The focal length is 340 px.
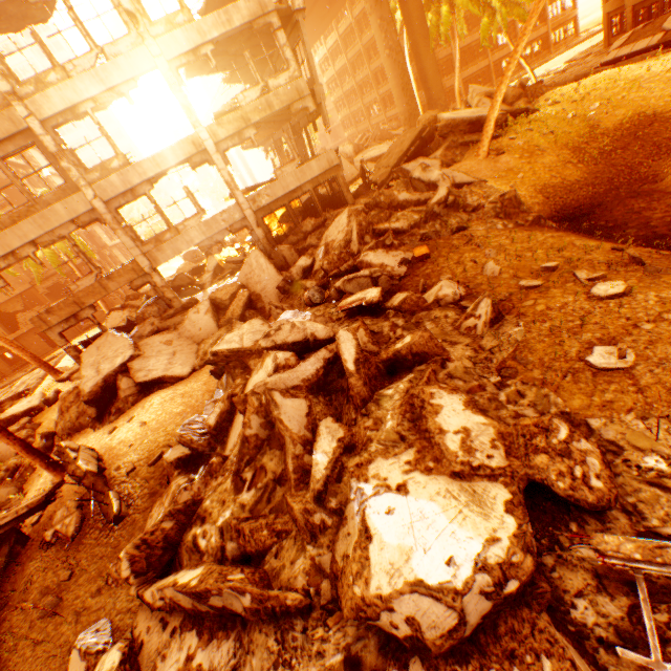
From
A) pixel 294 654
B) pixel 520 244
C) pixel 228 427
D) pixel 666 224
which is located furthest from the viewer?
pixel 666 224

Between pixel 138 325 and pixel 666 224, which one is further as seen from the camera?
pixel 138 325

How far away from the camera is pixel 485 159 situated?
588 inches

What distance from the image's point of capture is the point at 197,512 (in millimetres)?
5266

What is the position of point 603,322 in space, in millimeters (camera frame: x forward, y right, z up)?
(5344, 4267, 209)

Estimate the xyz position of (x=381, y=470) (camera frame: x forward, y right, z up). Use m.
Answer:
(4.21, 0.57, -1.69)

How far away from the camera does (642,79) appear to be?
16.0m

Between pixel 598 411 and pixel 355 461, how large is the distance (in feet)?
10.8

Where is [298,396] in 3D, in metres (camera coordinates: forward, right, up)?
(5.83, -0.65, -1.07)

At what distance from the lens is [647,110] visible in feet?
48.3

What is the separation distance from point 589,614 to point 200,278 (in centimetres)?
2171

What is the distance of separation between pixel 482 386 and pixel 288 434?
3188 mm

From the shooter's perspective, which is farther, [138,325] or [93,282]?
[138,325]

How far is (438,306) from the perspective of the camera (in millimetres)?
7504

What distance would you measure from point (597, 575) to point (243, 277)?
46.1ft

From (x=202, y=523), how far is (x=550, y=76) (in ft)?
145

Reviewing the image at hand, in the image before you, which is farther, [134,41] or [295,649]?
[134,41]

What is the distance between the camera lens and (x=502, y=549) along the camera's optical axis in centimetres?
311

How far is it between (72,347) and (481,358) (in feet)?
54.5

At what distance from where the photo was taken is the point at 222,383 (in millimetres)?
9883

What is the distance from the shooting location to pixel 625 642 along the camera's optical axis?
9.70 feet

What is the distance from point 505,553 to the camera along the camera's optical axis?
3.09 m

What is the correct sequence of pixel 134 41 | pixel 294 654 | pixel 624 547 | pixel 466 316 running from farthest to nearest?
1. pixel 134 41
2. pixel 466 316
3. pixel 294 654
4. pixel 624 547
